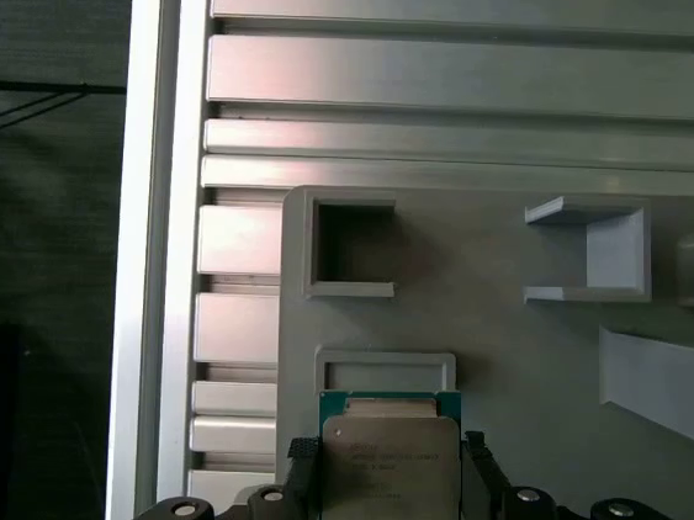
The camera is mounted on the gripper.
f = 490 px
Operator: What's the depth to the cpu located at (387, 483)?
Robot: about 147 millimeters
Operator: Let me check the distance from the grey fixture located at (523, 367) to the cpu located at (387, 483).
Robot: about 93 millimeters
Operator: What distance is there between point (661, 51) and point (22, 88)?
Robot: about 1054 millimeters
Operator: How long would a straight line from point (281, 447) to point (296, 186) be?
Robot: about 116 millimeters
